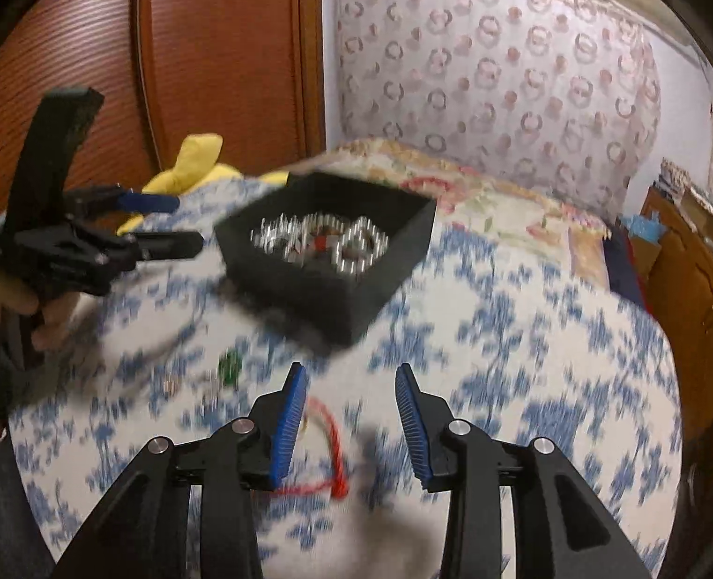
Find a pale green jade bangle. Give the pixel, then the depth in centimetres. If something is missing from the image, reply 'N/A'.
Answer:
N/A
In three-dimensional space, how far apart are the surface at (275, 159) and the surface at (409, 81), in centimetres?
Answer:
121.8
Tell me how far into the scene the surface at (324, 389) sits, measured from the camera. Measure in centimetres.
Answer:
16.2
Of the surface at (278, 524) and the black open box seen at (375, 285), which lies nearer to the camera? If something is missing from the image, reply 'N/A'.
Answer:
surface at (278, 524)
